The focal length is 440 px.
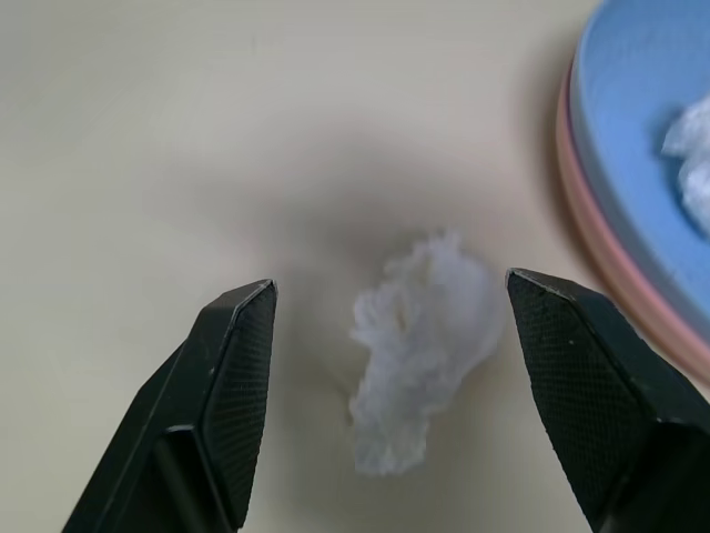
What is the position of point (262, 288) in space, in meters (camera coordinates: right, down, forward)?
(-0.018, 0.005, 0.089)

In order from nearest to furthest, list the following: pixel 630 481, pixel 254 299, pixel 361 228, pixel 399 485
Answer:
pixel 630 481 → pixel 254 299 → pixel 399 485 → pixel 361 228

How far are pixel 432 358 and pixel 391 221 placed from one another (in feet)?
0.157

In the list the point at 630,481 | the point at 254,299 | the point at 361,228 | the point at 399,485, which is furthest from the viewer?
the point at 361,228

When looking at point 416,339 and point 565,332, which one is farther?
point 416,339

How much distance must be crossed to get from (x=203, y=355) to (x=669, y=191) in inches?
6.51

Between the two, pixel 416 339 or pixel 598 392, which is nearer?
pixel 598 392

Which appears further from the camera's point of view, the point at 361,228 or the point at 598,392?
the point at 361,228

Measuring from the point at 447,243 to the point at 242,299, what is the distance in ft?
0.265

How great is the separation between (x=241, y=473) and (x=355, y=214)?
9.3 cm

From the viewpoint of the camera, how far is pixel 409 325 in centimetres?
12.6

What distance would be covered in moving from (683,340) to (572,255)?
1.55 inches

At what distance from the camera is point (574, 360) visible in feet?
0.233

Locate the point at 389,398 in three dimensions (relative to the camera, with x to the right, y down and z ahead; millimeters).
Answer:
(11, 35, 116)

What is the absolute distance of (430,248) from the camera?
14.1 centimetres

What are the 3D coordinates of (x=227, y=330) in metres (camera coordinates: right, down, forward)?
(-0.020, 0.011, 0.071)

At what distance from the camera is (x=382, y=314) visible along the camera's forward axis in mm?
128

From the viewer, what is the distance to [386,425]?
4.41 inches

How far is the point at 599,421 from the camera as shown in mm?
65

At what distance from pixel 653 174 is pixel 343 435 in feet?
0.461

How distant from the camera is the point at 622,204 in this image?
0.410ft

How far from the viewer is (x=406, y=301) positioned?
0.428 feet

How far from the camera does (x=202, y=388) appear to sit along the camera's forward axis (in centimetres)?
6.2
